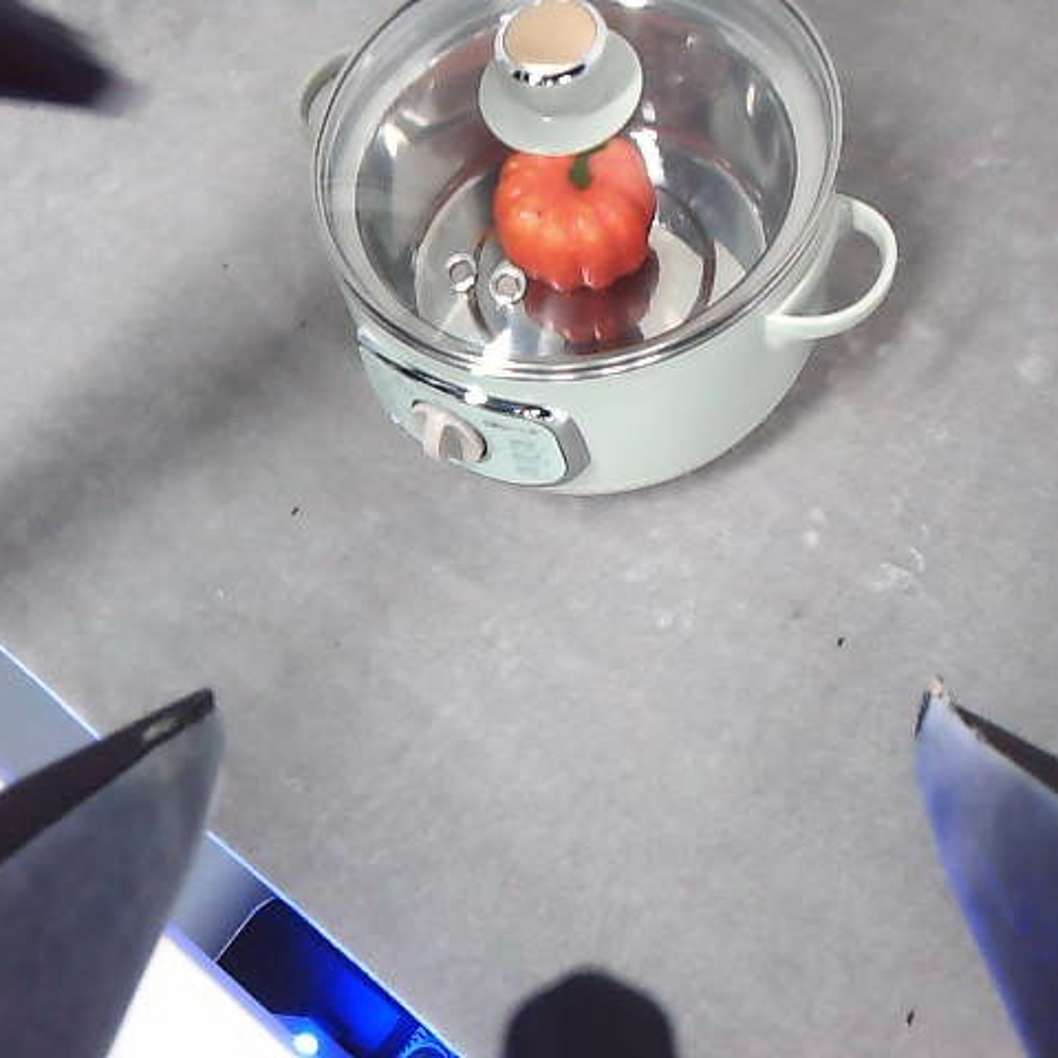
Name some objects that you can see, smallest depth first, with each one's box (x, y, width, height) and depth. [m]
- red pumpkin: [494, 139, 163, 152]; 0.474 m
- glass lid: [315, 0, 525, 377]; 0.475 m

